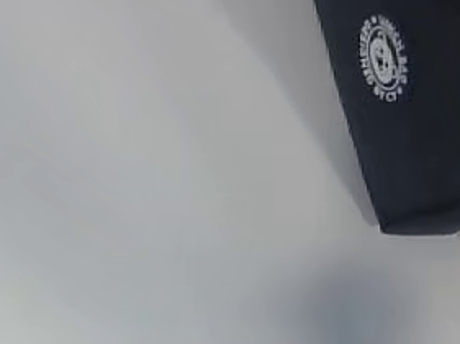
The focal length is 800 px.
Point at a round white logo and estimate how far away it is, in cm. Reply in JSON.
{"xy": [382, 49], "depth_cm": 32.8}
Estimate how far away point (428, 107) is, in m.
0.308
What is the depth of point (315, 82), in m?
0.383
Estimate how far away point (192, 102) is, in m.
0.371
